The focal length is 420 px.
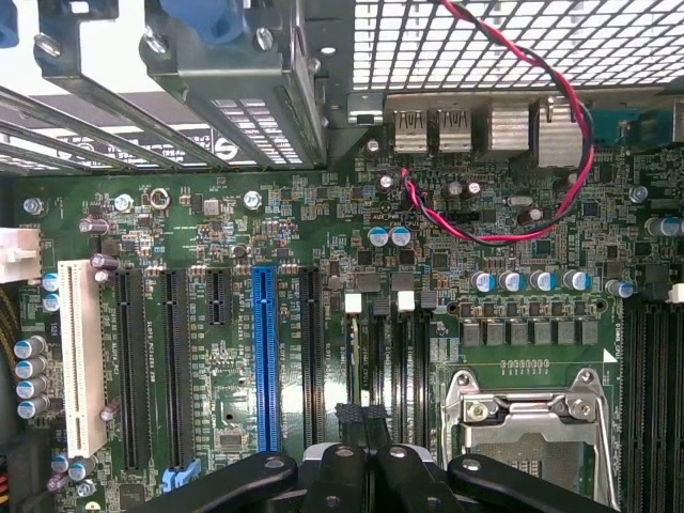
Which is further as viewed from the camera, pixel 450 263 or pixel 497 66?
pixel 450 263

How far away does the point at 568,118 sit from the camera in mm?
156

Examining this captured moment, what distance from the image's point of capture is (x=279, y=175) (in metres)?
0.19

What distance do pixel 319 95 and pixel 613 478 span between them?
20.9 centimetres

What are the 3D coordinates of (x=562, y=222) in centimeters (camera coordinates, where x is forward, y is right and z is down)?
(18.7, 9.9, -1.7)

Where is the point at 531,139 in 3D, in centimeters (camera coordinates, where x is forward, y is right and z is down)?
(16.1, 7.3, -4.7)

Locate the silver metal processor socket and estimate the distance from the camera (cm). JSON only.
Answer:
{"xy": [528, 426], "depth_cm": 18.4}

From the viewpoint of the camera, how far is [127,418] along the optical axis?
18.7 cm

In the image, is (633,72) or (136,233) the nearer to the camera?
(633,72)

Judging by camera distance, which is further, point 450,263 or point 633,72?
point 450,263

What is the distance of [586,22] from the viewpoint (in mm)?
102

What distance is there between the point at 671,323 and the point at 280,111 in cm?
19.2

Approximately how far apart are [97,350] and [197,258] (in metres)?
0.06

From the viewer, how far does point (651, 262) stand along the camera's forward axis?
18.8 centimetres

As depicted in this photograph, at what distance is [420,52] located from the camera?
0.388ft

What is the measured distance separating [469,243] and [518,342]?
0.160 ft

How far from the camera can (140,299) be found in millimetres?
190

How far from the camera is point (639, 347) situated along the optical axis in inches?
7.32
